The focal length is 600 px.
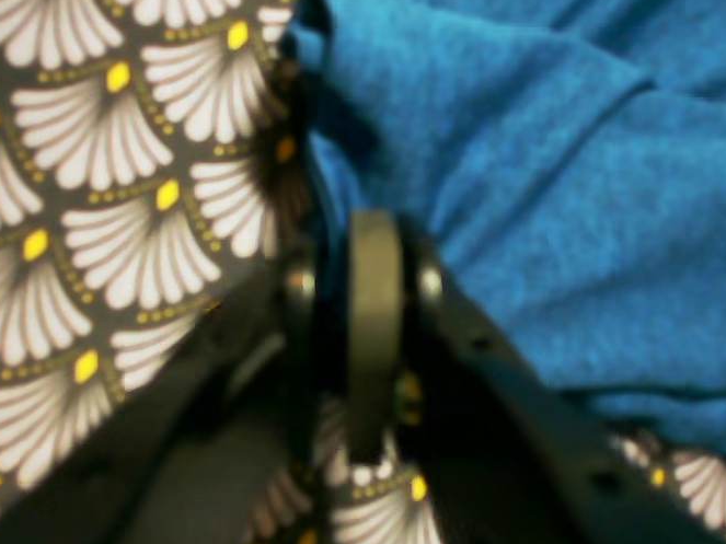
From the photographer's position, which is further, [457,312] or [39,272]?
[39,272]

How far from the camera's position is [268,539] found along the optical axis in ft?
0.411

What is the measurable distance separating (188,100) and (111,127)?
18 mm

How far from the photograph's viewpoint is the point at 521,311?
0.425 ft

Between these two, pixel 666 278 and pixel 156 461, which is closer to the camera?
pixel 156 461

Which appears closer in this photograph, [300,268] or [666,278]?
[300,268]

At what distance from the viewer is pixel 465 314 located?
3.60 inches

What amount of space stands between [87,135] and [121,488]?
9.0cm

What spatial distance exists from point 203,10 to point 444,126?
61mm

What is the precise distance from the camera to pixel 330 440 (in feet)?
0.435

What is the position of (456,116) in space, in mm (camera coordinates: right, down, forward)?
(19, -32, 124)

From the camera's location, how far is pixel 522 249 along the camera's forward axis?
0.435 feet

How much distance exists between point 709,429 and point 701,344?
2.0cm

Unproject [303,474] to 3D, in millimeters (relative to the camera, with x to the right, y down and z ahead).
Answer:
(-13, 45, 130)

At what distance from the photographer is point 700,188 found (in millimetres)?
141

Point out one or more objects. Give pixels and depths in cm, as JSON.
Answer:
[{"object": "blue knit", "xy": [465, 106], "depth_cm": 12.5}]

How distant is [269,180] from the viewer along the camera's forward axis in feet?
0.436

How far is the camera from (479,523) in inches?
3.08
